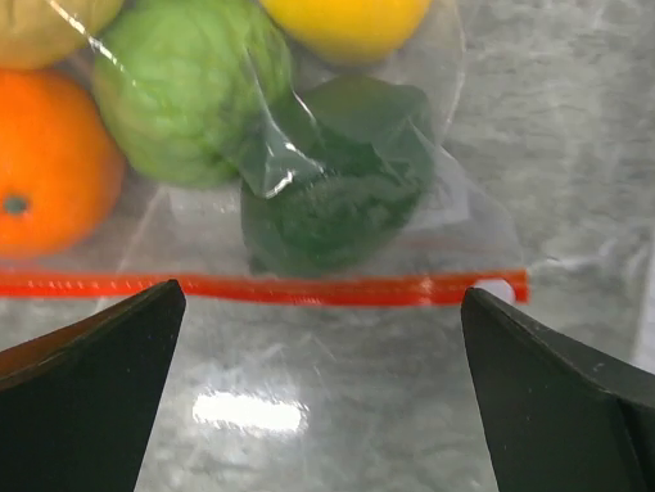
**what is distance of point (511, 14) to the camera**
22.7 cm.

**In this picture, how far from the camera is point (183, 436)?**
Looks like 24.5 cm.

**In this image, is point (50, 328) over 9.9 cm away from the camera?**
Yes.

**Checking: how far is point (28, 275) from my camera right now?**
About 20.7 cm.

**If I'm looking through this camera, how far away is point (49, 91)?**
I'd say 17.0 cm.

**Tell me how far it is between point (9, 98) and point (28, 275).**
It comes to 7.6 cm.

